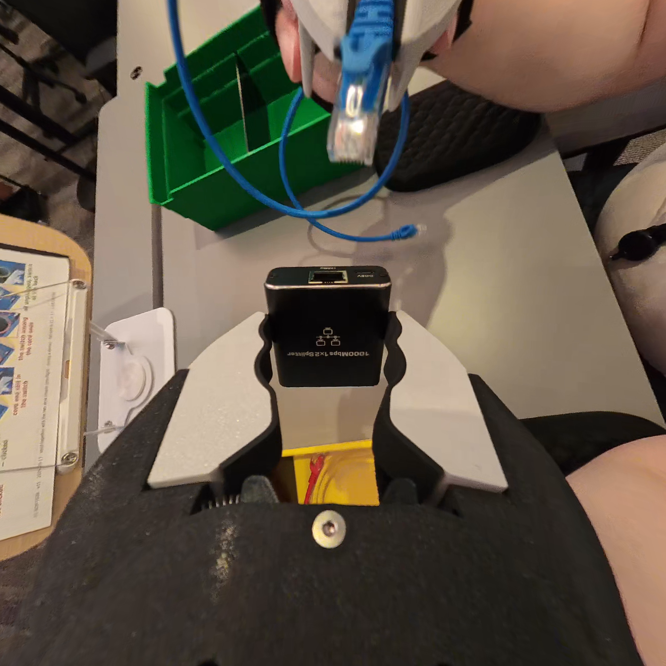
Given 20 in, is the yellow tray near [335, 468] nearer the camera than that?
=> Yes.
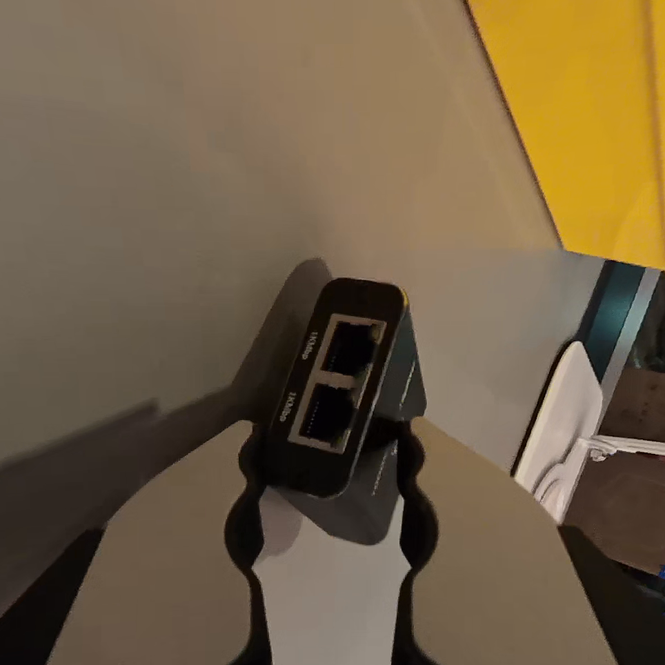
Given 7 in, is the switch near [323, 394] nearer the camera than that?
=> Yes.
